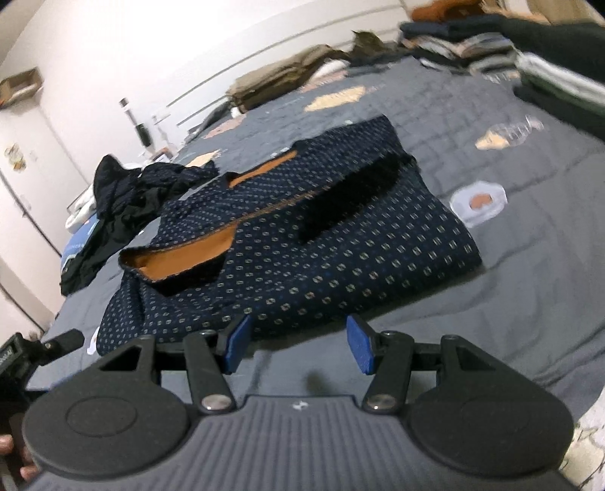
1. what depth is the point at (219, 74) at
151 centimeters
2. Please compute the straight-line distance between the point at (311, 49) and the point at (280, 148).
115 centimeters
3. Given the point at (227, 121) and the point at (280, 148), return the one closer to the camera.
the point at (280, 148)
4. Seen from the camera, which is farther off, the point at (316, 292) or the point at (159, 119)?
the point at (159, 119)
